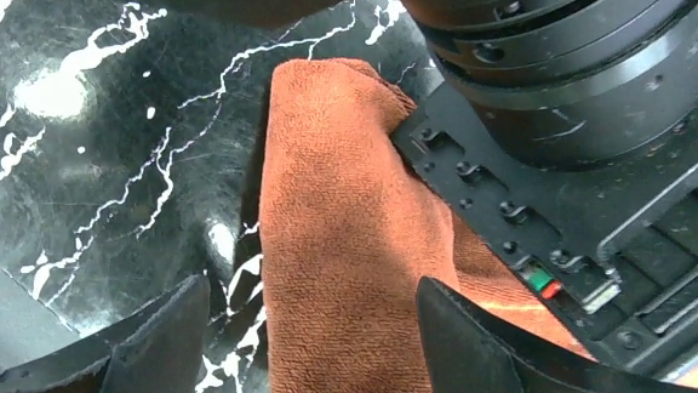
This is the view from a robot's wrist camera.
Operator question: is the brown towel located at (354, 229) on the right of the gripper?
yes
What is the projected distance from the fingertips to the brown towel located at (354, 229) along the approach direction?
Close to 1.8 centimeters.
